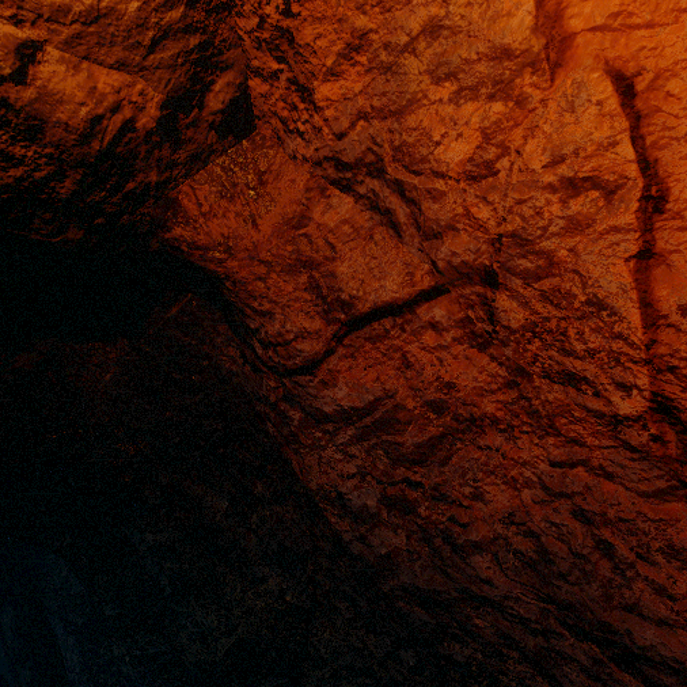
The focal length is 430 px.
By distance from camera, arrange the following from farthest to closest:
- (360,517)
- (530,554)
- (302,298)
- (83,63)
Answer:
(360,517) > (302,298) > (530,554) > (83,63)

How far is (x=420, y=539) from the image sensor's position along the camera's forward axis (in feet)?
7.16

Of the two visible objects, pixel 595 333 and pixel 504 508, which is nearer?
pixel 595 333

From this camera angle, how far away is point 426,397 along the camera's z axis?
6.33 ft

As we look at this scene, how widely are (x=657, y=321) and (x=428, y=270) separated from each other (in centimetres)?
82

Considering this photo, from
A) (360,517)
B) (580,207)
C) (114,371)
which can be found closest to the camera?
(580,207)

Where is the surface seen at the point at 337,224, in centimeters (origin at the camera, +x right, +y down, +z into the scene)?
(-3, -59, 211)

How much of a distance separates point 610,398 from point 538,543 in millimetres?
697

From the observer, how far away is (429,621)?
232 cm

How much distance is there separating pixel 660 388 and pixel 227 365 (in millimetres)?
2204

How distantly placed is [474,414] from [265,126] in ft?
5.54

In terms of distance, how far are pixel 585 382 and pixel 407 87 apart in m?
1.28

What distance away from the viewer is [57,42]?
56.0 inches

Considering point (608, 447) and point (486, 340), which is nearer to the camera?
point (608, 447)

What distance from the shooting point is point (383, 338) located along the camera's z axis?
1.99m

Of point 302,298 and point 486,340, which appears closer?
point 486,340

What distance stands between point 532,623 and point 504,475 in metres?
0.65

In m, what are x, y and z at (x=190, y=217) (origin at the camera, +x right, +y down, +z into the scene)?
(-0.75, -0.62, 2.07)

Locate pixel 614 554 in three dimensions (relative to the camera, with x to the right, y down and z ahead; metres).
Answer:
(0.93, 0.72, 1.59)

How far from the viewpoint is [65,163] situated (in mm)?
1660

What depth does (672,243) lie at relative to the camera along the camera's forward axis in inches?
51.0

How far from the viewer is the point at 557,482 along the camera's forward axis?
167 centimetres

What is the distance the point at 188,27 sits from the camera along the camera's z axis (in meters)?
1.62
